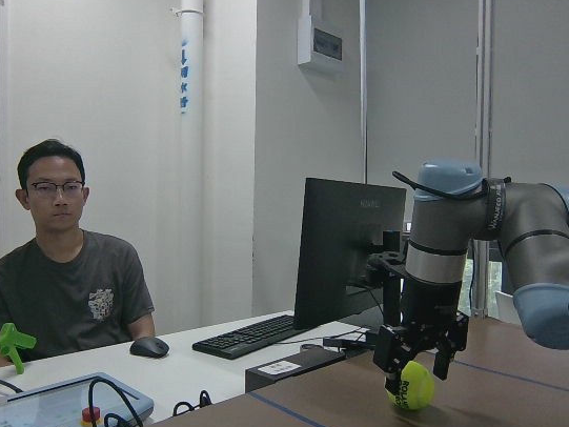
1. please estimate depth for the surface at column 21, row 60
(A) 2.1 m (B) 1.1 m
A
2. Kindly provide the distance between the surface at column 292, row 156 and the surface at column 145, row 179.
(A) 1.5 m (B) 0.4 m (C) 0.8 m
C
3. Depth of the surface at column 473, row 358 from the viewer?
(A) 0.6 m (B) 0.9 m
B
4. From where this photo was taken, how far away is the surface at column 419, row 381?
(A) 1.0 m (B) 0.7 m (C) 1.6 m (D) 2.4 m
B
